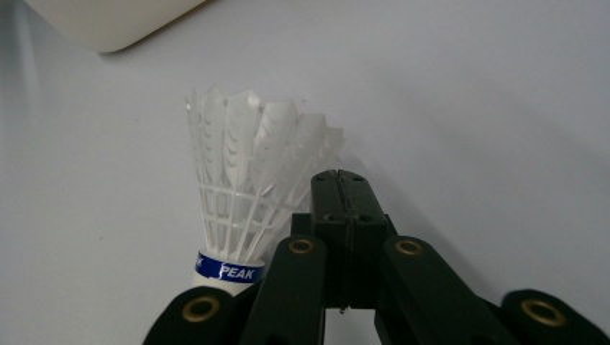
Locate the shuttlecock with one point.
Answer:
(245, 173)

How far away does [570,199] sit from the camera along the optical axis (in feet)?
0.39

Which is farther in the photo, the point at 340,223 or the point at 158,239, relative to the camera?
the point at 158,239

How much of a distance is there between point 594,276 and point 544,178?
0.04 meters

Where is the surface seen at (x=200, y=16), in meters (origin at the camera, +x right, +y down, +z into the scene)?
(-0.075, -0.113, 0.226)

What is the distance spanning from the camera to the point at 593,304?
0.338 ft

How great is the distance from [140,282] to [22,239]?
8.4cm

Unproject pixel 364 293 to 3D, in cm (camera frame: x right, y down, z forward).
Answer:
(1.5, 3.0, 7.7)

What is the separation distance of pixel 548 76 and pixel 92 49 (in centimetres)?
27.2

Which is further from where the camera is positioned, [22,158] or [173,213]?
[22,158]

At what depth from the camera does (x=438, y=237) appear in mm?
123

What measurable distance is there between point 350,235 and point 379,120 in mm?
92

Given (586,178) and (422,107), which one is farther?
(422,107)

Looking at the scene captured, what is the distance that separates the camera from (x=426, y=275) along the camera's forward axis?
6.1 cm

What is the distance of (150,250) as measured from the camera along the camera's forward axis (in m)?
0.15

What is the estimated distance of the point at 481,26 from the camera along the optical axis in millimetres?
168

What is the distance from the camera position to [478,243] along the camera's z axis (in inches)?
4.67

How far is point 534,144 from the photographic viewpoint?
13.3 cm
